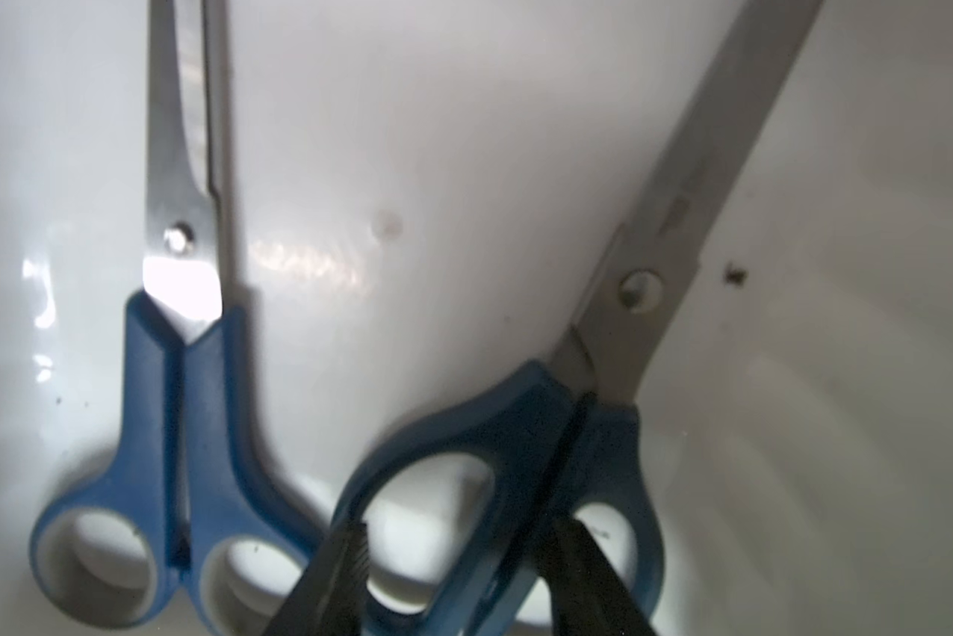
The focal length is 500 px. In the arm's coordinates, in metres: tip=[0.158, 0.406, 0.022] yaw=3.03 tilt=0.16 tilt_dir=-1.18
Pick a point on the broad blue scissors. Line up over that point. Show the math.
Broad blue scissors: at (552, 426)
Spot straight below the gripper: (454, 501)
Error right in the image ≈ 0.018 m
Error up in the image ≈ 0.021 m
Image right, in the arm's axes = (cos(yaw), sin(yaw)) = (cos(3.03), sin(3.03)) = (-0.994, 0.111)
Image up, in the arm's axes = (-sin(yaw), cos(yaw)) = (-0.111, -0.994)
Move = error right * image right + error up * image up = 0.018 * (-0.994, 0.111) + 0.021 * (-0.111, -0.994) = (-0.020, -0.019) m
Target = tip + move = (0.158, 0.406) + (-0.020, -0.019) = (0.138, 0.387) m
Distance to move = sqrt((-0.020)^2 + (-0.019)^2) = 0.028 m
Lined up before the move (within 0.02 m)? 0.028 >= 0.02, so no
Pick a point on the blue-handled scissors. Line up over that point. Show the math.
Blue-handled scissors: at (189, 489)
Spot straight below the gripper: (454, 501)
Error right in the image ≈ -0.055 m
Error up in the image ≈ 0.003 m
Image right, in the arm's axes = (cos(yaw), sin(yaw)) = (cos(3.03), sin(3.03)) = (-0.994, 0.111)
Image up, in the arm's axes = (-sin(yaw), cos(yaw)) = (-0.111, -0.994)
Move = error right * image right + error up * image up = -0.055 * (-0.994, 0.111) + 0.003 * (-0.111, -0.994) = (0.054, -0.009) m
Target = tip + move = (0.158, 0.406) + (0.054, -0.009) = (0.212, 0.397) m
Distance to move = sqrt(0.054^2 + (-0.009)^2) = 0.055 m
Lined up before the move (within 0.02 m)? 0.055 >= 0.02, so no
